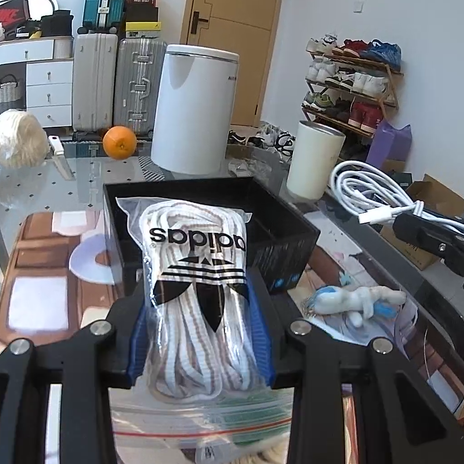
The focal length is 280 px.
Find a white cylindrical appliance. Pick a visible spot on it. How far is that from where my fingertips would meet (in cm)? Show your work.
Where the fingertips would meet: at (201, 274), depth ≈ 13.1 cm
White cylindrical appliance: at (197, 90), depth ≈ 42.7 cm
Ahead = object depth - fingertip depth = 42.7 - 13.1 = 29.6 cm
Right of the fingertips ≈ -0.7 cm
Down from the fingertips ≈ -21.6 cm
Distance = sqrt(ahead^2 + right^2 + down^2) = sqrt(29.6^2 + (-0.7)^2 + (-21.6)^2) = 36.6 cm
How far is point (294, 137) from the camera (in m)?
2.072
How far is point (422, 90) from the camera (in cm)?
113.4
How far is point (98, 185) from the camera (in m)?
0.406
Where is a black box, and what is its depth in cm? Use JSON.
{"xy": [283, 240], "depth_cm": 21.6}
